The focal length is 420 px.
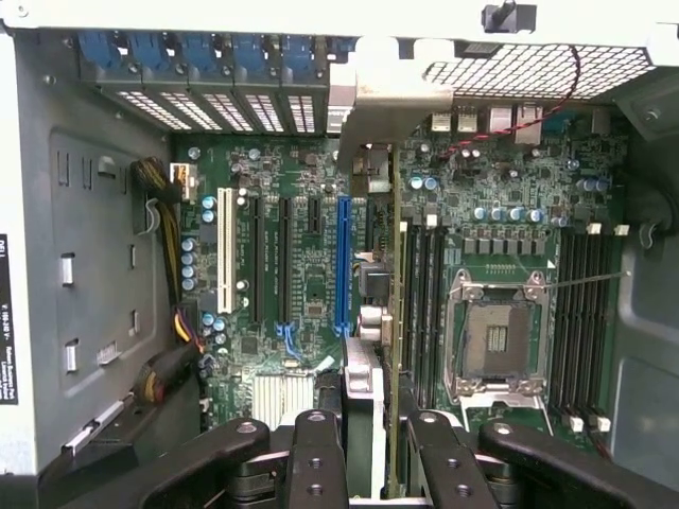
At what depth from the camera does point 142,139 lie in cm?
24.7

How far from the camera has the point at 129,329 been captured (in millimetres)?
239

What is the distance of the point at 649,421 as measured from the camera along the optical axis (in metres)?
0.280

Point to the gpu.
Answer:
(394, 318)

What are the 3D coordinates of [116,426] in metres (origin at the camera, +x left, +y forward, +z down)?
(0.109, 0.203, 0.082)

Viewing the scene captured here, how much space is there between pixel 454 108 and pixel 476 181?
0.176ft

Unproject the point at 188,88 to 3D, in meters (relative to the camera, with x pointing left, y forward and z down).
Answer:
(0.068, 0.189, -0.078)

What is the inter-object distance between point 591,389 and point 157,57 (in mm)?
351

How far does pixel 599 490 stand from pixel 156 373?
21.8 cm

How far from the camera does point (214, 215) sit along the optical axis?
290 mm

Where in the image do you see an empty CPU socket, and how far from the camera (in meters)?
(495,340), 0.309 meters

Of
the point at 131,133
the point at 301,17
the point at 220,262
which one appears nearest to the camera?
the point at 301,17

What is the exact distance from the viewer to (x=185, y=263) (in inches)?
11.37

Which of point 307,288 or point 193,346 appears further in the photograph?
point 307,288

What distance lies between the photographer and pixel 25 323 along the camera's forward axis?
0.504 ft

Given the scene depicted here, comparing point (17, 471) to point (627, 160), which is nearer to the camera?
point (17, 471)

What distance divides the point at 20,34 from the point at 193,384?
20.8 centimetres

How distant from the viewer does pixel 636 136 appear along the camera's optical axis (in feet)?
0.953

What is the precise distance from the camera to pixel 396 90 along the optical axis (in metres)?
0.094
